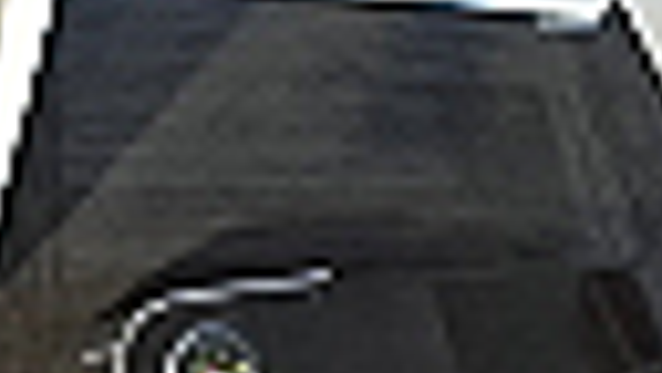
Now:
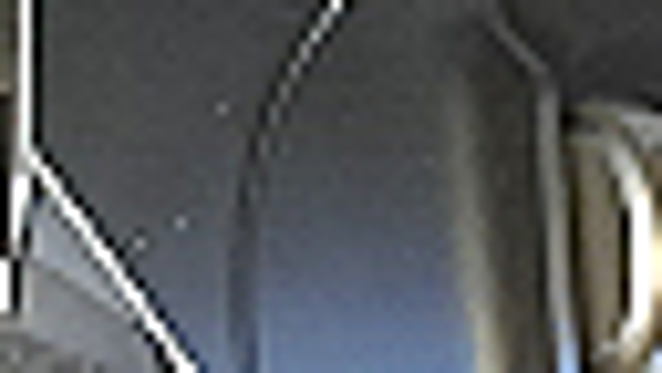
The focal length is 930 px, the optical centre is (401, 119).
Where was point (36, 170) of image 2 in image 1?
out of view
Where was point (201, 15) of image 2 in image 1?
out of view
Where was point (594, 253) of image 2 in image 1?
out of view
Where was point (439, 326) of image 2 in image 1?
out of view
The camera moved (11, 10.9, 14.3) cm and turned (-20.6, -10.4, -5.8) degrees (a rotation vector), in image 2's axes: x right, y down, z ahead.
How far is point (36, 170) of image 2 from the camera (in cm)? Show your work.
Same point in image 1: out of view, so can't triangulate
Depth by eye: about 38.7 cm
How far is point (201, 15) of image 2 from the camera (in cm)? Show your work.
Same point in image 1: out of view, so can't triangulate
Depth by eye: about 42.4 cm
